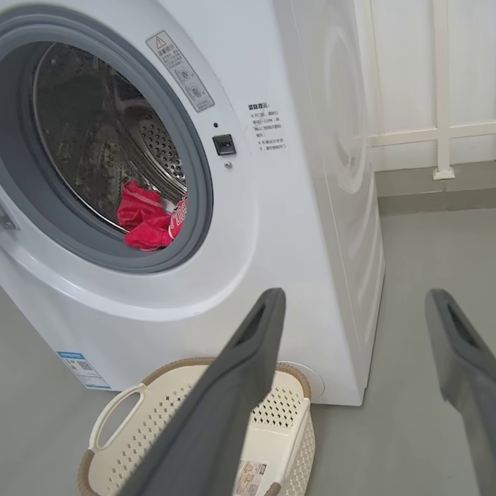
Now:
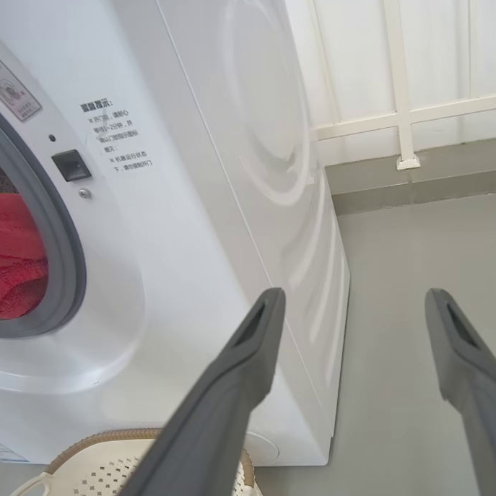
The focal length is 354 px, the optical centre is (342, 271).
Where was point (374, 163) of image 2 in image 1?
[412, 172]
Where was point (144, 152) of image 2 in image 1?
[281, 139]
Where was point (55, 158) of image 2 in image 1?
[214, 139]
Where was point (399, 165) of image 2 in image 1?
[435, 175]
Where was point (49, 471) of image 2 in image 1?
[145, 383]
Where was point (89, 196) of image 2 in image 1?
[230, 166]
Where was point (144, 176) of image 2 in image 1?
[277, 155]
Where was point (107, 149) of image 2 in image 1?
[258, 135]
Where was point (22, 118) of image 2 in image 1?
[198, 109]
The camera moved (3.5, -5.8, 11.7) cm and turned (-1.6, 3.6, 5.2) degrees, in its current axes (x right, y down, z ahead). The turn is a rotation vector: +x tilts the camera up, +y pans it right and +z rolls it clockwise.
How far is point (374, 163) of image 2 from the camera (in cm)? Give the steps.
In image 1: (412, 172)
Lens distortion: small
Corrected for the turn = (412, 172) rotated by (1.6, -3.6, -5.2) degrees = (380, 157)
Parallax in x = 380 − 374 = 6 px, too small to triangulate
Depth by eye ≈ 126.2 cm
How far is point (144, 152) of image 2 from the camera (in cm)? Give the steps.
In image 1: (281, 139)
Lens distortion: small
Corrected for the turn = (281, 139) rotated by (1.6, -3.6, -5.2) degrees = (245, 133)
Parallax in x = 245 − 144 = 101 px
Pixels from centre = 245 − 342 = -97 px
Depth = (focal length × move right − pixels from centre × move ahead) ÷ parallax = (354 × 3.5 − (-97) × 11.7) ÷ 101 = (1239 − (-1134.9)) ÷ 101 = 2373.9 ÷ 101 = 23.5 cm
